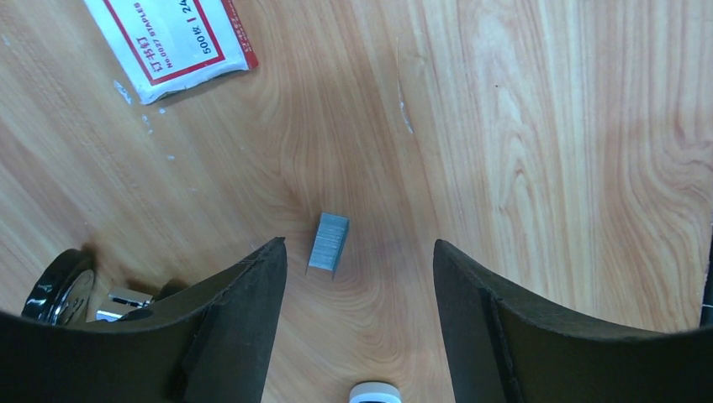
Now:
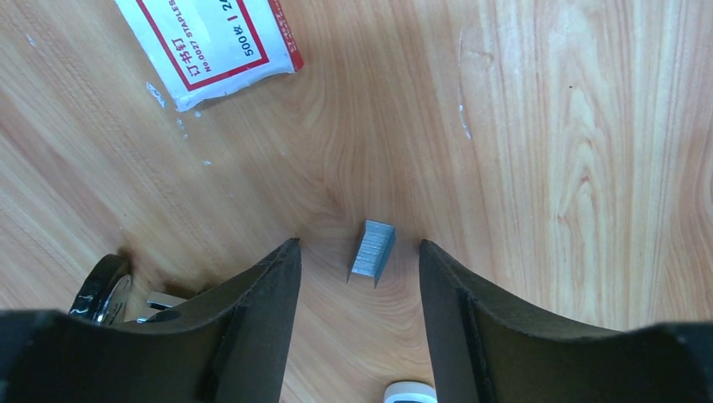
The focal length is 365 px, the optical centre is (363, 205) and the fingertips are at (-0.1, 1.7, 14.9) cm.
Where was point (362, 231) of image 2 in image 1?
[317, 223]
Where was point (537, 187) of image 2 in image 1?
[477, 179]
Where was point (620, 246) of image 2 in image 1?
[558, 236]
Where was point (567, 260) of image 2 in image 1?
[513, 251]
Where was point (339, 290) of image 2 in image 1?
[298, 285]
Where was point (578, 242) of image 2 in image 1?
[520, 232]
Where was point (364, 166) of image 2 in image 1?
[317, 160]
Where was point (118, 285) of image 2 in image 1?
[79, 279]
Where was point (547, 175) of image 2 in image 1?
[485, 167]
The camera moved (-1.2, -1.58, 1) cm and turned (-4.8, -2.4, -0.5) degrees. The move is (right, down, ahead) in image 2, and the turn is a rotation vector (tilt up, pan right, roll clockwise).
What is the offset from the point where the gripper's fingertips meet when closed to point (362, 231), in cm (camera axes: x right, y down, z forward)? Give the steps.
Same point in image 1: (317, 223)
Lens distortion: small
With the camera's turn undone = (317, 223) rotated by (4.8, 2.4, 0.5) degrees = (332, 192)
Shift in y = 192 - 231 = -39 px
Pixels from centre = 192 - 205 = -13 px
Depth = (focal length · move down - pixels from centre · move ahead) / shift = (365 · (-1.58) - (-13) · 1) / (-39) = (-576.7 - (-13)) / (-39) = -563.7 / (-39) = 14.5 cm
Right of the camera = (x - centre x) · depth / focal length = (362 - 363) · 14.5 / 365 = 0.0 cm
Down from the camera = (y - centre y) · depth / focal length = (231 - 205) · 14.5 / 365 = 1.0 cm
From the fingertips = (right, down, depth) - fingertips = (0.0, 1.0, 14.5) - (-0.1, 1.7, 14.9) = (0.1, -0.7, -0.4) cm
Between the fingers? yes
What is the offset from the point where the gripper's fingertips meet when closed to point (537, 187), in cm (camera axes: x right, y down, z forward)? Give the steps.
Same point in image 1: (477, 179)
Lens distortion: small
With the camera's turn undone = (477, 179) rotated by (4.8, 2.4, 0.5) degrees = (496, 149)
Shift in x = 496 - 537 = -41 px
Pixels from centre = 496 - 363 = 133 px
Depth = (focal length · move right - pixels from centre · move ahead) / shift = (365 · (-1.2) - 133 · 1) / (-41) = (-438 - 133) / (-41) = -571 / (-41) = 13.9 cm
Right of the camera = (x - centre x) · depth / focal length = (537 - 363) · 13.9 / 365 = 6.6 cm
Down from the camera = (y - centre y) · depth / focal length = (187 - 205) · 13.9 / 365 = -0.7 cm
From the fingertips = (right, down, depth) - fingertips = (6.6, -0.7, 13.9) - (-0.1, 1.7, 14.9) = (6.7, -2.4, -1.0) cm
Between the fingers? no
